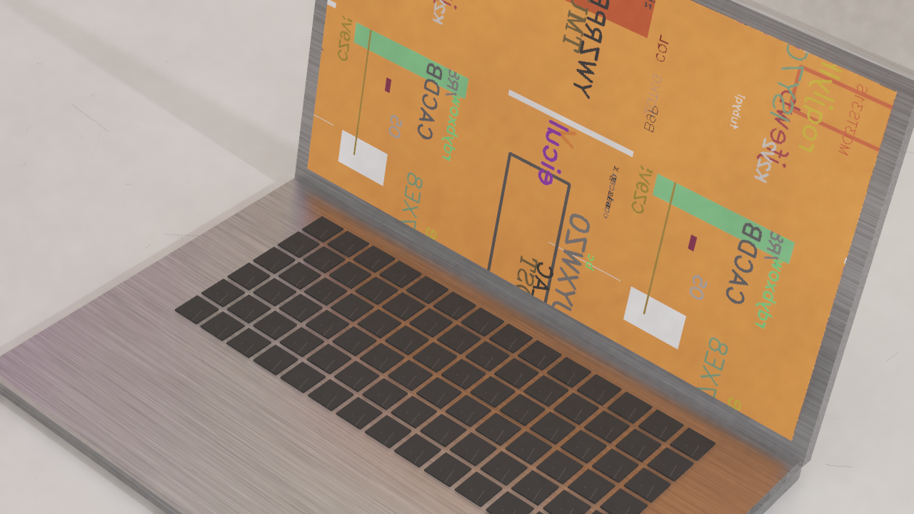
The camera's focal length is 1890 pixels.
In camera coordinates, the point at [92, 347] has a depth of 95.1 centimetres.
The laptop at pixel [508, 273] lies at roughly 99.4 centimetres from the camera.
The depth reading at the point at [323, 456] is 89.9 centimetres.
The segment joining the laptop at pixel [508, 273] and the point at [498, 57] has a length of 11.8 centimetres.
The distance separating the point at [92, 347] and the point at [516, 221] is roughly 22.6 centimetres.
